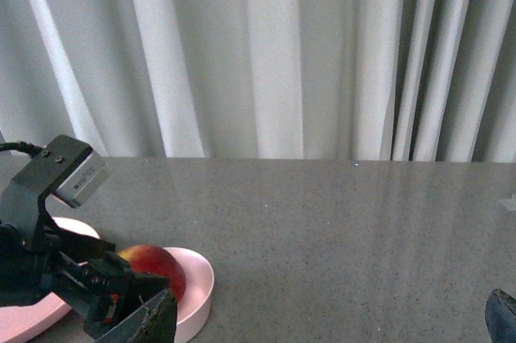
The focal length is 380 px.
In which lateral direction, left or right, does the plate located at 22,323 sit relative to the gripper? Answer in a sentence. The plate located at 22,323 lies to the gripper's left.
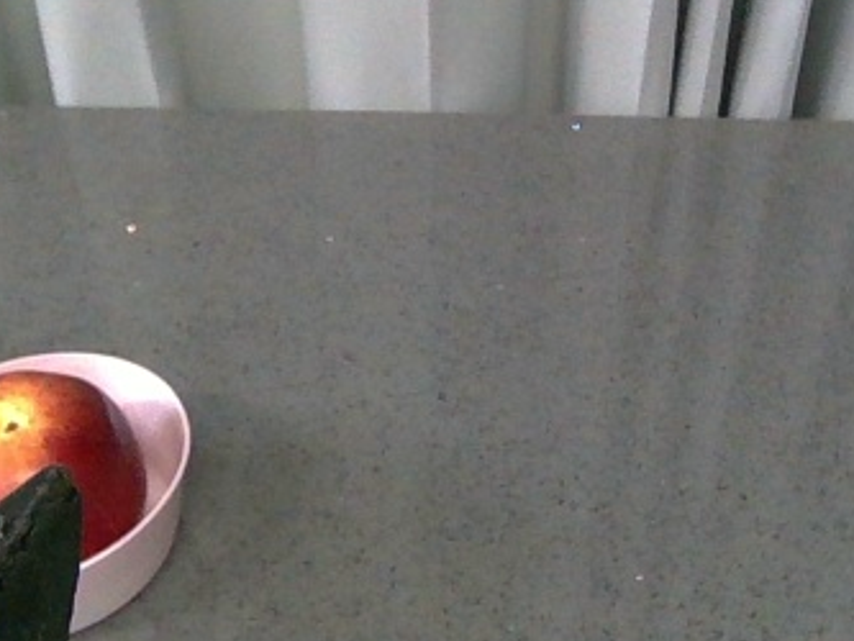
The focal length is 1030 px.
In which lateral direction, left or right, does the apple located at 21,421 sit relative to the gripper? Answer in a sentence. The apple located at 21,421 lies to the gripper's left.
